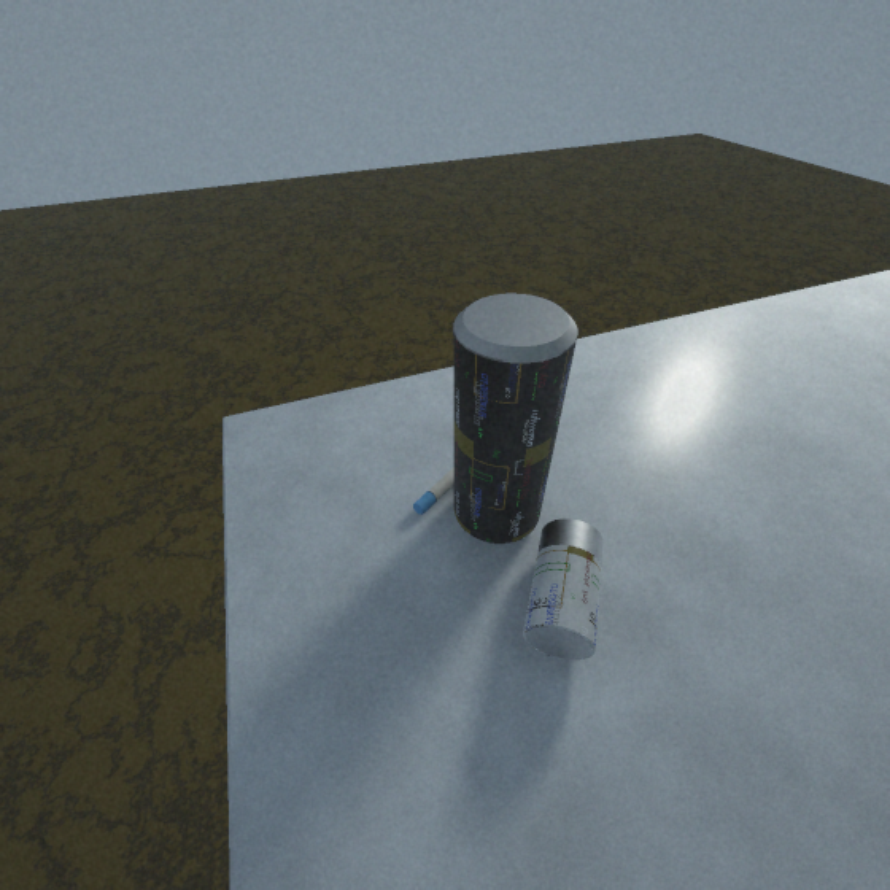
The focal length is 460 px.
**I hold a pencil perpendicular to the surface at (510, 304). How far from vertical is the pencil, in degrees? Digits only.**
0

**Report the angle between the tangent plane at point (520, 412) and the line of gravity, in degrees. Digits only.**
0

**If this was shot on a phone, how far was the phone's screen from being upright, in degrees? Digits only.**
44

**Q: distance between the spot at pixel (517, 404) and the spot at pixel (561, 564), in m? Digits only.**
0.09

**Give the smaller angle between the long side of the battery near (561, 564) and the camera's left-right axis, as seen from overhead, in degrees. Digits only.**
73

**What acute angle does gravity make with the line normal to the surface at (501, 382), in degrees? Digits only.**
90

